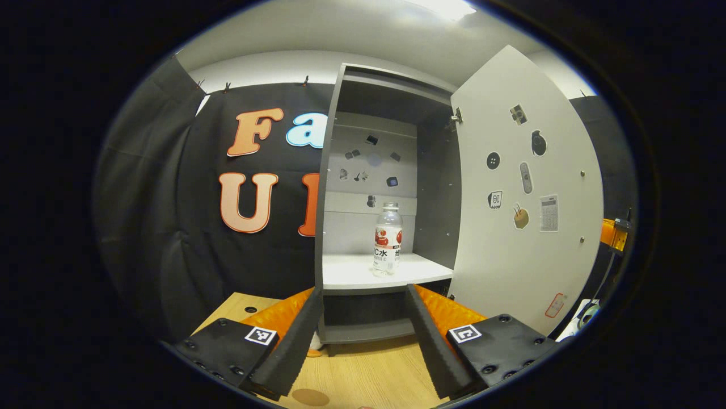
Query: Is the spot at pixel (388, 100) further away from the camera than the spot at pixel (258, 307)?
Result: no
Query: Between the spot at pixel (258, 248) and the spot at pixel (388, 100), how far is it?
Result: 33.5 inches
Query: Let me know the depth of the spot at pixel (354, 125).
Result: 25.9 inches
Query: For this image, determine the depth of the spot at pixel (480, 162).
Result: 14.0 inches
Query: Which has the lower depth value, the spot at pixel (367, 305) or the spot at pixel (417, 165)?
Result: the spot at pixel (367, 305)
